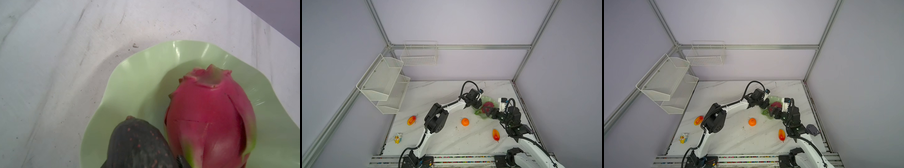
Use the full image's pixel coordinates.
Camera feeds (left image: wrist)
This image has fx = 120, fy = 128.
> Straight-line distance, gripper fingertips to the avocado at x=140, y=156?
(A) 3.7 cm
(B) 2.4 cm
A
